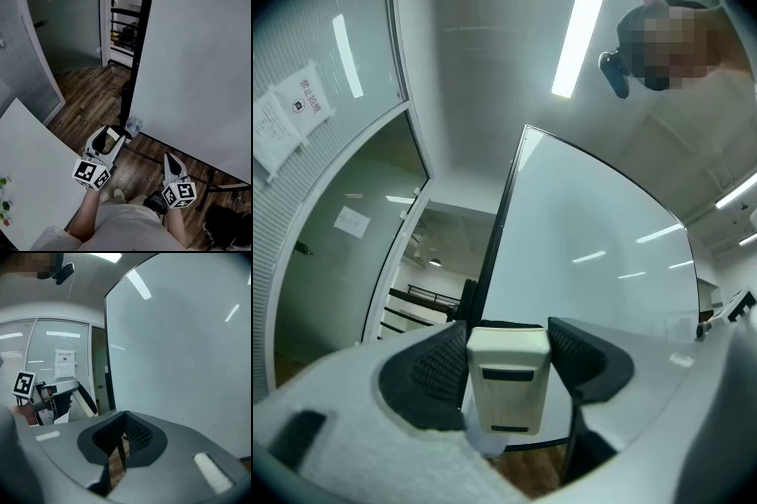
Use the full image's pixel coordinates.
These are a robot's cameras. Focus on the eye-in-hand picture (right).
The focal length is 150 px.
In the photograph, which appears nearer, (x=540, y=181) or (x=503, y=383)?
(x=503, y=383)

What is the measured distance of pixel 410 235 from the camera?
1466 millimetres

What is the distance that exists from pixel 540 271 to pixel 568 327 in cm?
21.4

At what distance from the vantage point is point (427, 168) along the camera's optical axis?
57.67 inches

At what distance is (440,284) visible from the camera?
3.906m

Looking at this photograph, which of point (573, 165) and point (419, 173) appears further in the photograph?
point (419, 173)

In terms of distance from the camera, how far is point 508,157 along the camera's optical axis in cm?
205.8

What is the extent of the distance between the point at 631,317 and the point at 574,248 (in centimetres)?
25.1

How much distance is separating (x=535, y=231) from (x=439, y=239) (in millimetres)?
4117

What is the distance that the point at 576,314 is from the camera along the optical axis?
0.273 metres

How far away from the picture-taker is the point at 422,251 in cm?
390.6

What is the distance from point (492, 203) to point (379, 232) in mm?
1292

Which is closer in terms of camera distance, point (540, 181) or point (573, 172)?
point (540, 181)

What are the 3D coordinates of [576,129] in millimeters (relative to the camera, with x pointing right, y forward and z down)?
(1056, 1692, -1805)

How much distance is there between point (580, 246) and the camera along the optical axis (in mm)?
324

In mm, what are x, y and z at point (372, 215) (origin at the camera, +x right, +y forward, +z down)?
(-1106, 977, -308)

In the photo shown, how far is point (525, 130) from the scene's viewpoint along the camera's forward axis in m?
0.433
